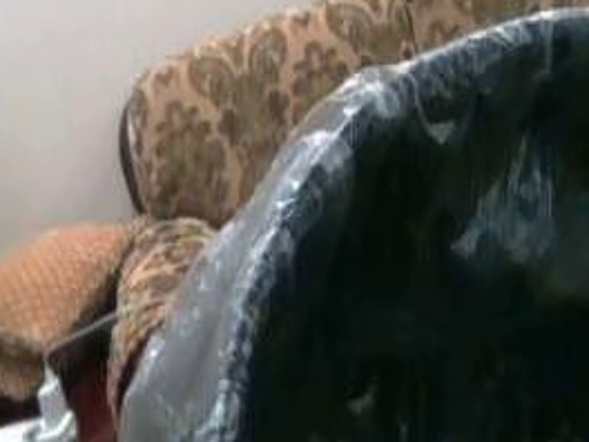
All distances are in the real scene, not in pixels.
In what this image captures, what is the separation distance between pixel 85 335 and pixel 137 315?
0.23m

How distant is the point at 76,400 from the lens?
57.97 inches

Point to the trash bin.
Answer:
(549,387)

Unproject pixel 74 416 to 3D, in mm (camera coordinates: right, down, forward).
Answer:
(-453, 301, 1435)

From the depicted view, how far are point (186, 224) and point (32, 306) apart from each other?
0.40 metres

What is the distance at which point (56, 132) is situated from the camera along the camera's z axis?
79.15 inches

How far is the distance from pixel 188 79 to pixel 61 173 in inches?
19.04

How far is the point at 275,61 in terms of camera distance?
1.85m

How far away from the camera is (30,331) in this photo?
1.51 meters

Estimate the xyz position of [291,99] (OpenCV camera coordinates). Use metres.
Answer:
(-0.018, -0.225, 1.845)

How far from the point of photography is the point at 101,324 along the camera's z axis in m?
1.51

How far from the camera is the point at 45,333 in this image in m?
1.51

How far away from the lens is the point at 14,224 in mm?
2009

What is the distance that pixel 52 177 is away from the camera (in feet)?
6.63
